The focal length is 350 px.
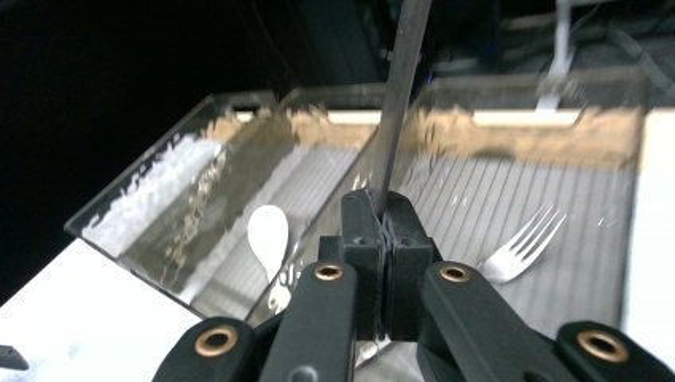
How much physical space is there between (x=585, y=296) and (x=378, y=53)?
1.388 meters

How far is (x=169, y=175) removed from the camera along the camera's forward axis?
1.634ft

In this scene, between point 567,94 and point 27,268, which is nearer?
point 567,94

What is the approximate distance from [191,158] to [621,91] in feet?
1.651

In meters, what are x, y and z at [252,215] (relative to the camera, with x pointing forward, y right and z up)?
(0.400, -0.098, -0.028)

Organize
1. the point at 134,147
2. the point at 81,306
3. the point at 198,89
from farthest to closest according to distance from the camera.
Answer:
the point at 198,89 > the point at 134,147 > the point at 81,306

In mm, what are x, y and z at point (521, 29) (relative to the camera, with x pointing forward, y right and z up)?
(1622, 870, 763)

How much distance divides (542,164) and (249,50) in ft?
4.143

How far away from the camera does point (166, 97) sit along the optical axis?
3.447 feet

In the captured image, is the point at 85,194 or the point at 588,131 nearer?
the point at 588,131

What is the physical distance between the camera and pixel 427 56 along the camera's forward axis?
5.394 ft

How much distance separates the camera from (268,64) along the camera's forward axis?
141.9cm

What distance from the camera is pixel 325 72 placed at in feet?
4.876

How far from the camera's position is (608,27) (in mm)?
1373

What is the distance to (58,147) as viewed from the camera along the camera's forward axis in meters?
0.808

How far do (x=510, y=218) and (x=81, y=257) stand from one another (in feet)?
1.850

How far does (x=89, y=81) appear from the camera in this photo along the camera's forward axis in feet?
2.838
